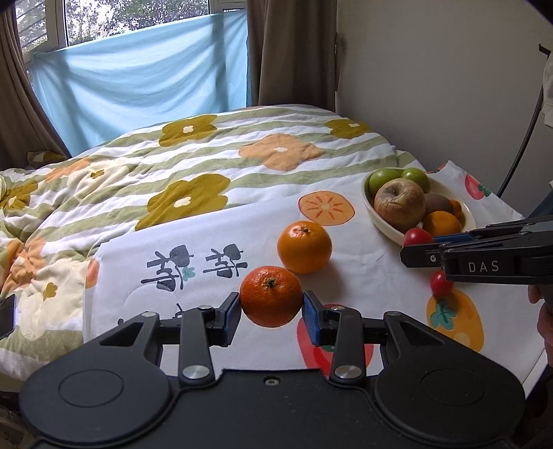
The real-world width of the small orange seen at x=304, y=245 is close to 5.9 centimetres.
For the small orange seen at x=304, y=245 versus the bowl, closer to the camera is the small orange.
